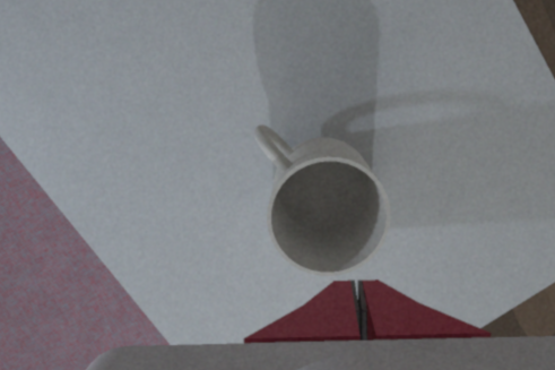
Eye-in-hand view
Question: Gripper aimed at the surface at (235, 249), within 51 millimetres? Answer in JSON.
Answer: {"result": false}

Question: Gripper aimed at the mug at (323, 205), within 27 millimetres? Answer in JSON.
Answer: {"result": false}

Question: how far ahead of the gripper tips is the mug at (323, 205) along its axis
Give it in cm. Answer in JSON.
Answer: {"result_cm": 26.8}

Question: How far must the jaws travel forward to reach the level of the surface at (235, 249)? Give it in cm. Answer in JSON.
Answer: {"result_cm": 26.8}

